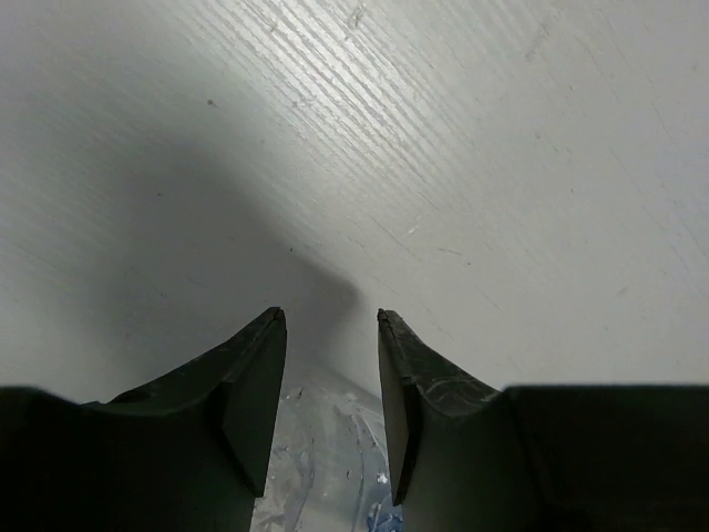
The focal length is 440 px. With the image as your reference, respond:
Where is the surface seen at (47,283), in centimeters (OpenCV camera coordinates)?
(-9.8, 0.4, 14.1)

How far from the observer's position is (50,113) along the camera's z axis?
0.124 metres

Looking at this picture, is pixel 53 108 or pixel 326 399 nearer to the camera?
pixel 53 108

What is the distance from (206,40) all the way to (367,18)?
0.049 metres

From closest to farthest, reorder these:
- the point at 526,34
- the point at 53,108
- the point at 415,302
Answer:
1. the point at 53,108
2. the point at 526,34
3. the point at 415,302

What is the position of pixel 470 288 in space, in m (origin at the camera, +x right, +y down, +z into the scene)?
(0.051, 0.008, 0.179)

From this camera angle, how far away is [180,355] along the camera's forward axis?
0.527 feet

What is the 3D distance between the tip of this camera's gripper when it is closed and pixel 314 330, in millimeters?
22

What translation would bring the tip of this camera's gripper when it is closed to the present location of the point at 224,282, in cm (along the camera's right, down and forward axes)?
(-3.8, -1.3, 0.5)

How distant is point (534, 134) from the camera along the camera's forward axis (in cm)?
16.0

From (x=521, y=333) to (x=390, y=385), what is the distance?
11.2 centimetres

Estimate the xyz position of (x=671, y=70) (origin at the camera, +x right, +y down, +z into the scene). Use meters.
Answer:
(0.123, -0.075, 0.162)

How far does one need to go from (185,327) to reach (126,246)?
35 millimetres

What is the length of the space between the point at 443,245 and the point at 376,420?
0.275ft

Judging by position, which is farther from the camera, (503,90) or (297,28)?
(503,90)

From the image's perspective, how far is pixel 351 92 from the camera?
0.140 m

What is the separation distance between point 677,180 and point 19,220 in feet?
0.809

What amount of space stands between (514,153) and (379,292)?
0.072 metres

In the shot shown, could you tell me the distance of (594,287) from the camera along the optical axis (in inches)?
7.62

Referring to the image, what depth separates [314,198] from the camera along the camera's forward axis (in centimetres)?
15.0

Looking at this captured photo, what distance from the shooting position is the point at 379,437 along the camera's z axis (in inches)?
7.76

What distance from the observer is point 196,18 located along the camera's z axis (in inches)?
4.85

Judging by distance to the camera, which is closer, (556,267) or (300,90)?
(300,90)

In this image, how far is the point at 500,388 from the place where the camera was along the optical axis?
0.203m

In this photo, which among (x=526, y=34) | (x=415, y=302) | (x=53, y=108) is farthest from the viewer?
(x=415, y=302)

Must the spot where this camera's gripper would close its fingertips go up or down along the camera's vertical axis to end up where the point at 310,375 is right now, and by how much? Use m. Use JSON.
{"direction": "down", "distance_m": 0.026}

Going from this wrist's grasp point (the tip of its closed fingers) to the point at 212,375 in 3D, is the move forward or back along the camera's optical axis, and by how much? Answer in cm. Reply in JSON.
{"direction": "back", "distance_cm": 6.3}
